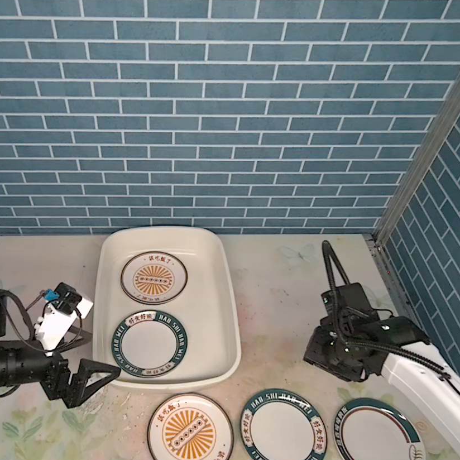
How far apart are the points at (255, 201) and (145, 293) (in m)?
0.413
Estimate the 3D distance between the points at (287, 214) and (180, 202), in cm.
32.4
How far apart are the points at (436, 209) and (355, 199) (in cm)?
21.1
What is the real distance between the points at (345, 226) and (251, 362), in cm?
56.3
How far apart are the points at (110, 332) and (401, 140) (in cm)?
87.2
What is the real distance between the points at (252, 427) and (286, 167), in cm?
65.8
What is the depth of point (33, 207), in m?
1.193
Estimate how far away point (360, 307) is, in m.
0.641
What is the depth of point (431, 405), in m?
0.502
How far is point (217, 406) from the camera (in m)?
0.892
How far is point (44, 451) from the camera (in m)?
0.846
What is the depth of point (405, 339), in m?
0.558
